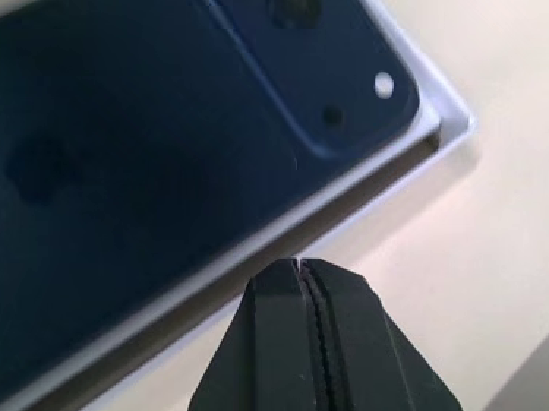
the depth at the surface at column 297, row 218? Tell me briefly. Roughly 14.8 cm.
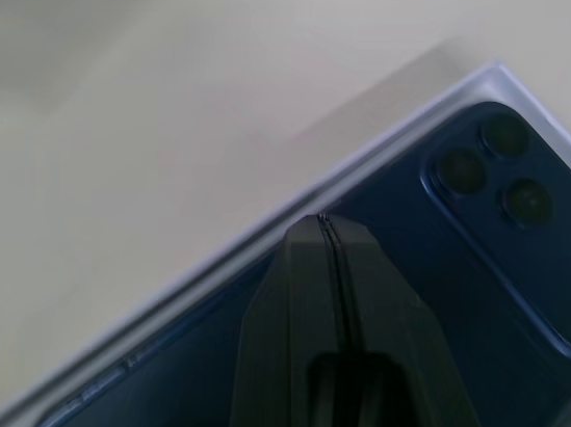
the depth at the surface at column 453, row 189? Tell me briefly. Roughly 11.4 cm.
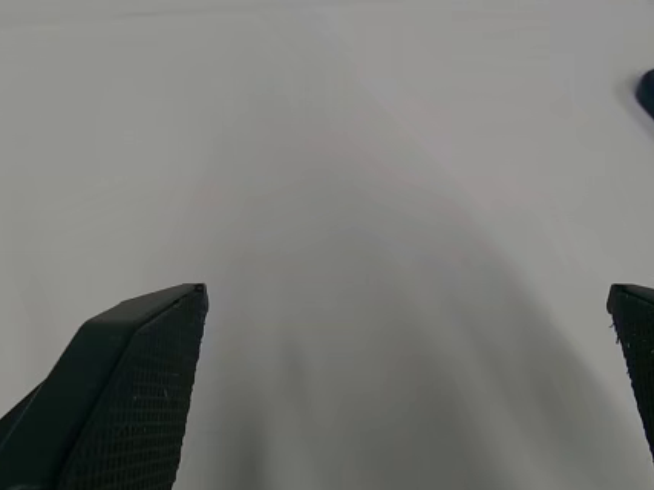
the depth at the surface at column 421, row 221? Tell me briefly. Roughly 18.2 cm.
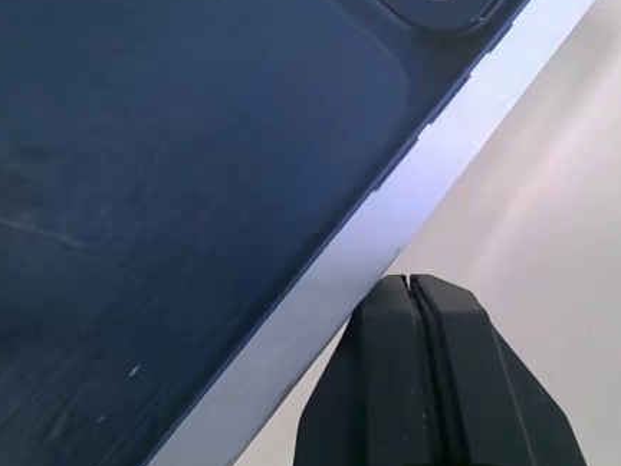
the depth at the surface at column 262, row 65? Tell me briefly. Roughly 9.4 cm.
